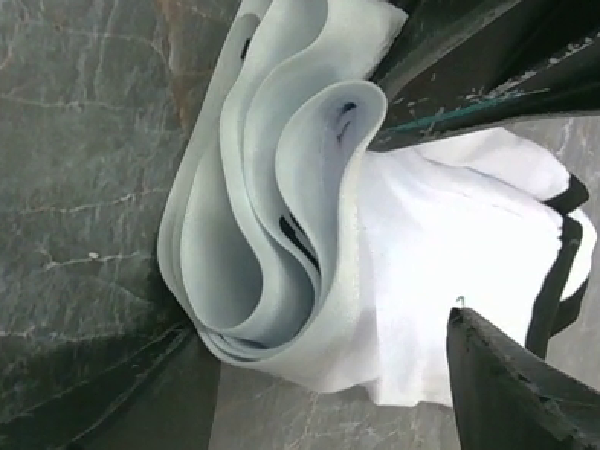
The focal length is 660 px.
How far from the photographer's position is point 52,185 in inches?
4.57

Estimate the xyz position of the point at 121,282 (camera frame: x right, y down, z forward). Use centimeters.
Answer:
(-3.5, 1.2, 13.3)

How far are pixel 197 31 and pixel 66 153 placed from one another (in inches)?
1.41

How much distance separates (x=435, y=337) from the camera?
20.2 centimetres

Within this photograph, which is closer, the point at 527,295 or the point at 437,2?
the point at 437,2

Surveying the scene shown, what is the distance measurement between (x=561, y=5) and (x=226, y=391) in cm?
11.5

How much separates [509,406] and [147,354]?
60 mm

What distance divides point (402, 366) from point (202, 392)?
7.8 cm

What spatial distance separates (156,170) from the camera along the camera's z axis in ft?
0.43

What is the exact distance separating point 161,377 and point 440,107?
84 mm

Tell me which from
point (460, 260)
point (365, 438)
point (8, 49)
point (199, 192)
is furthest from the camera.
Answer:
point (365, 438)

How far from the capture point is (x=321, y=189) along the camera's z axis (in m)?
0.12

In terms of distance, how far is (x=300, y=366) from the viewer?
0.13m

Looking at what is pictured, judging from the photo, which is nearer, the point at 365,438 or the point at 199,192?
the point at 199,192

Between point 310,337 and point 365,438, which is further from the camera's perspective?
point 365,438

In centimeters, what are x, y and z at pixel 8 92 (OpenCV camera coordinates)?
(-4.6, -2.1, 10.7)

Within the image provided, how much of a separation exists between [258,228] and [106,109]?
0.113ft

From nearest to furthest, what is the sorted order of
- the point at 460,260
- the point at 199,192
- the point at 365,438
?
the point at 199,192 < the point at 460,260 < the point at 365,438

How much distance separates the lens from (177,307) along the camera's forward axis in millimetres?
146

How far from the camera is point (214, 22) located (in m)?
0.13

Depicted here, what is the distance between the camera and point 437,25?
4.57 inches

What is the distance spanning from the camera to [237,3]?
0.449 feet

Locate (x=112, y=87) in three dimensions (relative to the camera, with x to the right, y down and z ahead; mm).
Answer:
(-33, -24, 120)
